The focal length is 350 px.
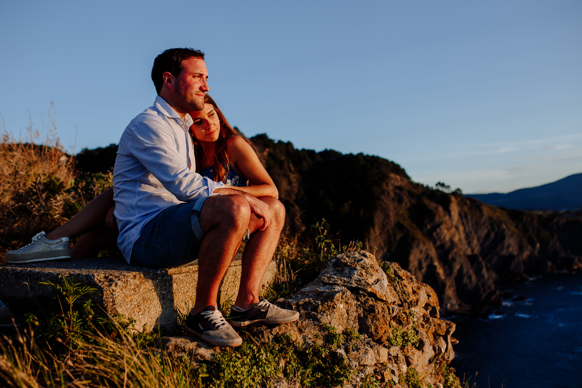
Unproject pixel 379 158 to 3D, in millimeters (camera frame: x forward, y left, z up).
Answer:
(49844, -12705, 5121)

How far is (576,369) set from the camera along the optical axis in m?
24.0

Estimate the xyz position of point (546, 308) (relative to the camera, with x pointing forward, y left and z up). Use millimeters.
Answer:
(38750, -28580, -12757)

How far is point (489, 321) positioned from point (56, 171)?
41455 millimetres

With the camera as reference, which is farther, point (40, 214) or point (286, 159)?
point (286, 159)

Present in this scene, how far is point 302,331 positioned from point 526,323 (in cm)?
4046

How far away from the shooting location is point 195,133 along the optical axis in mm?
3129

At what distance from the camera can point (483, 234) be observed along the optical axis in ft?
161

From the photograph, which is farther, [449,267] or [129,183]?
[449,267]

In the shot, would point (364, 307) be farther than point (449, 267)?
No

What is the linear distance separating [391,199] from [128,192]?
43.7 meters

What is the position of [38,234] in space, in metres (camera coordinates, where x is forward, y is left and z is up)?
(3.01, 2.20, -0.35)

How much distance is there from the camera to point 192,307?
8.93 feet

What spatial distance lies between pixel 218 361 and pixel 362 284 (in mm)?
1777

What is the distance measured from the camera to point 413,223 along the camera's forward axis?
4303 centimetres

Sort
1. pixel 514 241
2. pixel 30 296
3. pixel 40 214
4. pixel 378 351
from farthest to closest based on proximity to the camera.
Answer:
pixel 514 241, pixel 40 214, pixel 378 351, pixel 30 296

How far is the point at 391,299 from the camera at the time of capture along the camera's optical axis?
3689 millimetres

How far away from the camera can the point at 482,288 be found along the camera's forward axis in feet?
142

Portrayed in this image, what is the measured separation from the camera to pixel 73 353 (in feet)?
6.89

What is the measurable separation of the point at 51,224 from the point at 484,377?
2695 centimetres

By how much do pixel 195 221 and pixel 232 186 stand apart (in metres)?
0.72

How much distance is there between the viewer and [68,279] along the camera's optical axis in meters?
2.27

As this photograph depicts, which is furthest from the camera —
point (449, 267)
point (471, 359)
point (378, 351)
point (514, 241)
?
point (514, 241)
